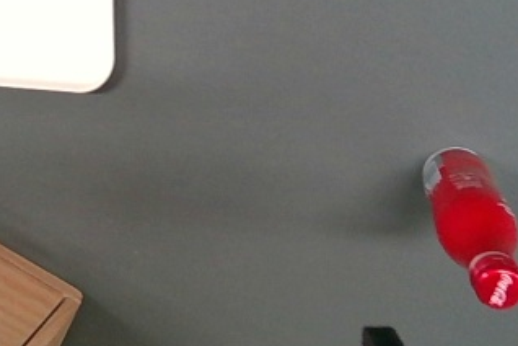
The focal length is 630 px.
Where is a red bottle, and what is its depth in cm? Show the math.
Position in the image: (474, 221)
Opposite edges: (442, 245), (510, 211)
Span in pixels = √((510 - 442)² + (245 - 211)²) = 76 px
Real span ≈ 5.1 cm
Distance = focal length × real span / span in pixels = 630 × 5.1 / 76 = 42.3 cm
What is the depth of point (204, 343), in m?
0.63
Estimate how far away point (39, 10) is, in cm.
57.2
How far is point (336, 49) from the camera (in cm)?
52.7
